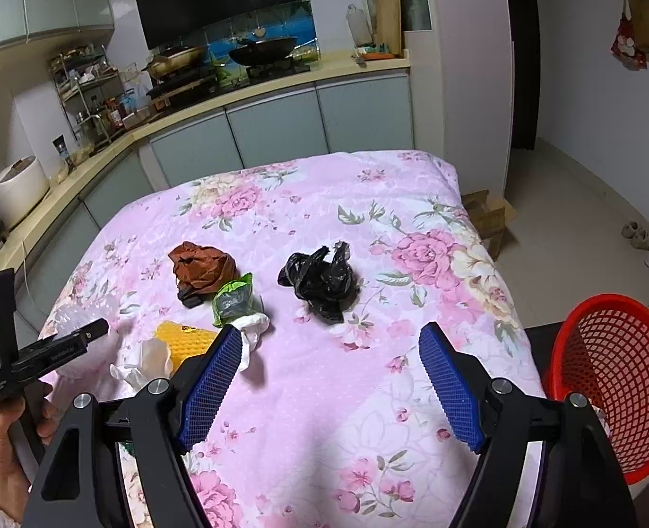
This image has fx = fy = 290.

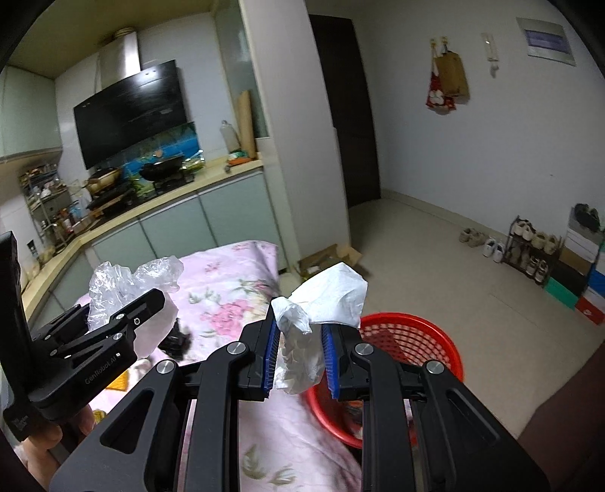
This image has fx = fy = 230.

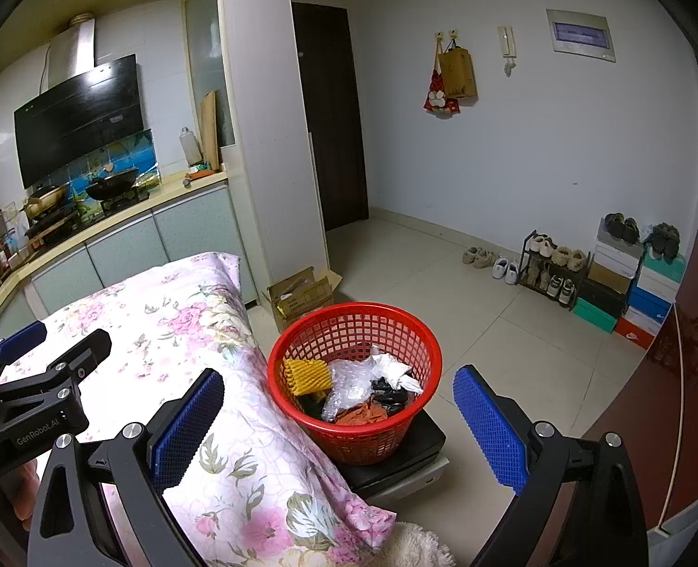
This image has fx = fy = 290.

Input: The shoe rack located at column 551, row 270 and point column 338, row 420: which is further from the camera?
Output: shoe rack located at column 551, row 270
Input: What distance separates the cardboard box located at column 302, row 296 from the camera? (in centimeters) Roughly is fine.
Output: 121
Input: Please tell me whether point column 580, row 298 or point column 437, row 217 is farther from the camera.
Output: point column 437, row 217
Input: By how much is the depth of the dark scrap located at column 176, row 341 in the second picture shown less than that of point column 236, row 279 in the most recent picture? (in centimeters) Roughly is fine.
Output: 29
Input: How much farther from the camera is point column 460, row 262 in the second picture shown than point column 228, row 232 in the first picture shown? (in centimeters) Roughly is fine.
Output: 90
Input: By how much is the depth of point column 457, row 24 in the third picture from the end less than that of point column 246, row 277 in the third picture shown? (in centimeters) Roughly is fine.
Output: 87
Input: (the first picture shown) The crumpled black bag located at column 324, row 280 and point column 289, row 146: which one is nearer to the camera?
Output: crumpled black bag located at column 324, row 280
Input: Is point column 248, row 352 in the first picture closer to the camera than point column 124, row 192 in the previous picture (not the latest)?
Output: Yes
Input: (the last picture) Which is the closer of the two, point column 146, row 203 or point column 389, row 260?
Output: point column 146, row 203
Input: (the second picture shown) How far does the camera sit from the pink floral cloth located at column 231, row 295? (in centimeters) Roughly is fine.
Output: 42
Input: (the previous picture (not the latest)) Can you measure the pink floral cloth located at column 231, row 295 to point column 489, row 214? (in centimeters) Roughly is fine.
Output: 187
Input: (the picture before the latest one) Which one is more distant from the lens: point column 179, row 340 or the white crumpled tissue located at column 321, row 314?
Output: point column 179, row 340
